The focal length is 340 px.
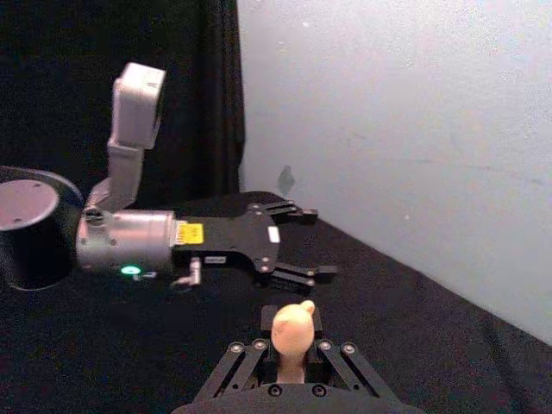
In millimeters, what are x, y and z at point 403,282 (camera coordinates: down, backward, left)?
(109, -490, -187)

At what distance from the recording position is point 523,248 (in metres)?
0.396

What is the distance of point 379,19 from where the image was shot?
1.658ft

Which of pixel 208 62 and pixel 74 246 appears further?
pixel 208 62

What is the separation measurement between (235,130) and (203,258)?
66.4 centimetres

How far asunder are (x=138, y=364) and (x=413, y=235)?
1.359ft

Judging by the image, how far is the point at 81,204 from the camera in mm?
314

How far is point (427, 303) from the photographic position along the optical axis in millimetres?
446

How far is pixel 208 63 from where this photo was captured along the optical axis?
33.86 inches

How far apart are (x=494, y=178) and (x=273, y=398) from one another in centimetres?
42.5

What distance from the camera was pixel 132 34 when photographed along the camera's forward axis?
768 mm

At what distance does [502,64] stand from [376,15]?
0.684 ft

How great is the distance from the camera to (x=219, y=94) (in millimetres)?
874

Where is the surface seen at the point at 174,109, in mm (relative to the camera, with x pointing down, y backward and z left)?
(-248, -862, 252)

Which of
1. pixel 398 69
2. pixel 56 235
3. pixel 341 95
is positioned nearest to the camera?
pixel 56 235

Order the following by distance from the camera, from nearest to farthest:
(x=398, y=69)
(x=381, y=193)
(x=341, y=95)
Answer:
(x=398, y=69)
(x=381, y=193)
(x=341, y=95)

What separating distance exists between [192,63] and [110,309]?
0.652 meters

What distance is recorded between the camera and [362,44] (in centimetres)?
54.2

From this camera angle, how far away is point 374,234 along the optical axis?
1.947 feet

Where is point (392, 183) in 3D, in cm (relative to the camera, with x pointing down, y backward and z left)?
(-3.8, -54.2, -18.9)

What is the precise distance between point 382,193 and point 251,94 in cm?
46.5

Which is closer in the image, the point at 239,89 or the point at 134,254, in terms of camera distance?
the point at 134,254
